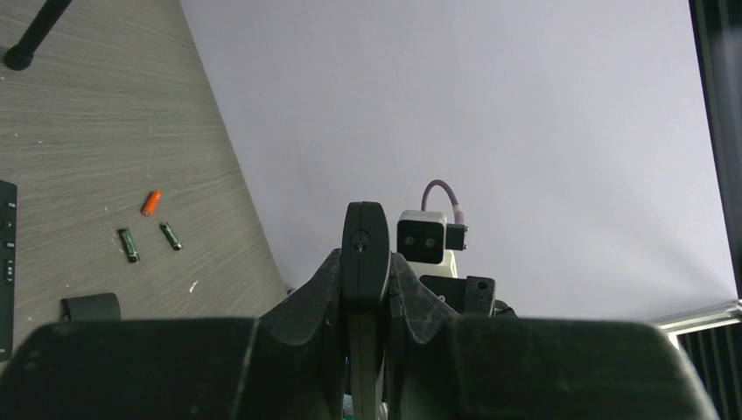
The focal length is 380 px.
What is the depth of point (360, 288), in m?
0.098
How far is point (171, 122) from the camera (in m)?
0.605
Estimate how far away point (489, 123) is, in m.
0.773
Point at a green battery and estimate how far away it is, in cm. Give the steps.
Position in the image: (165, 227)
Edge pixels: (162, 223), (179, 249)
Apparent span = √((179 - 162)² + (249 - 223)²) = 31 px
Real span ≈ 4.3 cm
Depth = focal length · real span / apparent span = 380 · 4.3 / 31 = 52.7 cm
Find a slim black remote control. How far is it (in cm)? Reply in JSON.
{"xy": [9, 190], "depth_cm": 32.7}
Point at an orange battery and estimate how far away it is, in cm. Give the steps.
Position in the image: (153, 199)
Edge pixels: (144, 215), (157, 189)
Apparent span = √((157 - 144)² + (215 - 189)²) = 29 px
Real span ≈ 4.0 cm
Depth = focal length · real span / apparent span = 380 · 4.0 / 29 = 52.4 cm
